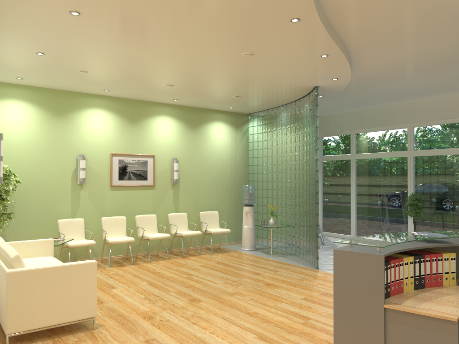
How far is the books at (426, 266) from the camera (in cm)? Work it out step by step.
Edge pixels: (422, 249), (436, 286)
Physical size ≈ 35.1 cm
Apparent size = √((436 - 422)² + (286 - 249)²) = 40 px
Focal length ≈ 400 px
Distance from the camera = focal length × physical size / apparent size = 400 × 35.1 / 40 = 351.0 cm
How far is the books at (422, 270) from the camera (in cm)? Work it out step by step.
Edge pixels: (418, 250), (429, 287)
Physical size ≈ 34.2 cm
Apparent size = √((429 - 418)² + (287 - 250)²) = 39 px
Distance from the camera = focal length × physical size / apparent size = 400 × 34.2 / 39 = 350.8 cm
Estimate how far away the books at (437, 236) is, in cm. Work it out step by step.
Edge pixels: (422, 236), (449, 237)
Physical size ≈ 23.8 cm
Apparent size = √((449 - 422)² + (237 - 236)²) = 27 px
Distance from the camera = focal length × physical size / apparent size = 400 × 23.8 / 27 = 352.6 cm
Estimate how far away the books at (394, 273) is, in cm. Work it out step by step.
Edge pixels: (391, 255), (397, 294)
Physical size ≈ 32.9 cm
Apparent size = √((397 - 391)² + (294 - 255)²) = 39 px
Distance from the camera = focal length × physical size / apparent size = 400 × 32.9 / 39 = 337.4 cm
